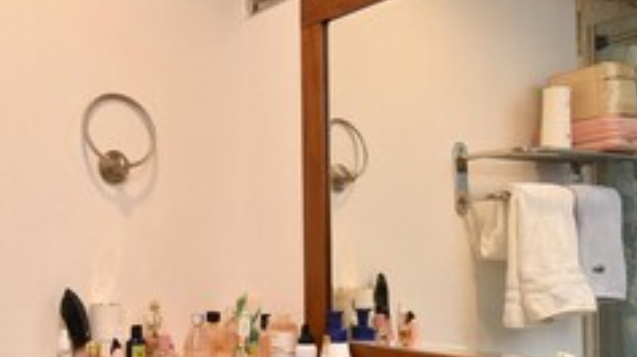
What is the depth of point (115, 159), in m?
1.57
